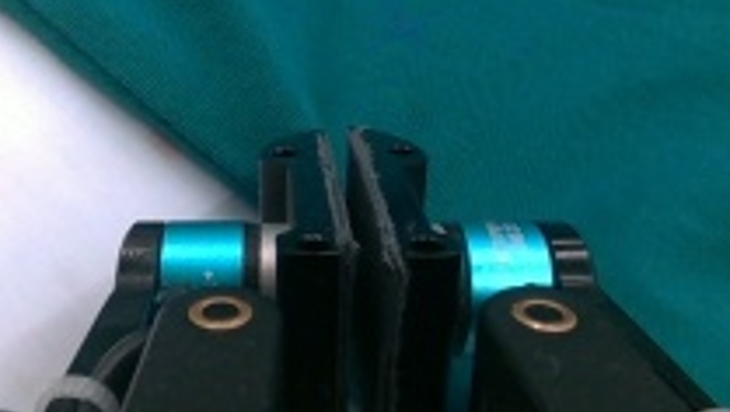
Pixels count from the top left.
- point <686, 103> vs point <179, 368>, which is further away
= point <686, 103>
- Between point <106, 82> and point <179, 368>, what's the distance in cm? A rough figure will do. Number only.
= 6
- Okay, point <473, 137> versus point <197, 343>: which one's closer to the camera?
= point <197, 343>
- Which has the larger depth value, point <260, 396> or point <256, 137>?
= point <256, 137>
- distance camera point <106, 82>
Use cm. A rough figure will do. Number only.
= 11
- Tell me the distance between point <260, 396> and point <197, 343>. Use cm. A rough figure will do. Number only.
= 1
